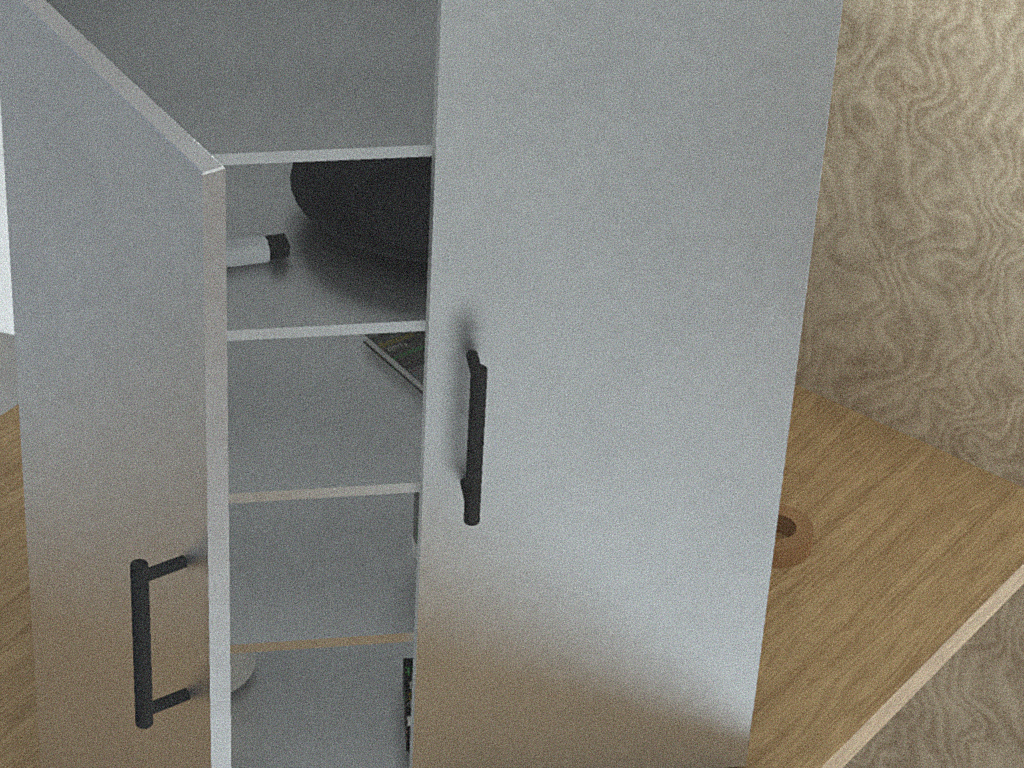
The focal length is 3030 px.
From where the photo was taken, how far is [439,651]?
213.2cm

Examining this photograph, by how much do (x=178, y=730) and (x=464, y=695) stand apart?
0.319 metres

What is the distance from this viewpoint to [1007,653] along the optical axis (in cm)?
263.8

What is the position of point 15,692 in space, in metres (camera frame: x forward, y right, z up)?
(2.278, -0.373, -0.232)

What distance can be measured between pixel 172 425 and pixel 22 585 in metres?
0.667

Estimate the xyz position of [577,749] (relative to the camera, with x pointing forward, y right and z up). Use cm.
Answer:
(220.9, 4.8, -26.6)

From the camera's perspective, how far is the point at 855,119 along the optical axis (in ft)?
8.101

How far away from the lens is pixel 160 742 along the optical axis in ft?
6.321

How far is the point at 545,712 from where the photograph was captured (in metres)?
2.182

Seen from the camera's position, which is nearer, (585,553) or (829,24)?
(829,24)

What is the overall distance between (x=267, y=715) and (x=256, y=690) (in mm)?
29

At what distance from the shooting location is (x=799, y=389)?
2638mm

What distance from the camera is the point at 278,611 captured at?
2.149 meters

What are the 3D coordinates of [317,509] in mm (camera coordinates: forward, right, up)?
(2244, -144, -93)

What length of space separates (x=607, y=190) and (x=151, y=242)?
0.349 metres

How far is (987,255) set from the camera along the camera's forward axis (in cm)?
245.1

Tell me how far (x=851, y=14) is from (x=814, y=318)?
0.969 feet

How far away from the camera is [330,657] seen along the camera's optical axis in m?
2.314

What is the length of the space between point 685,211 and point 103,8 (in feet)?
1.361
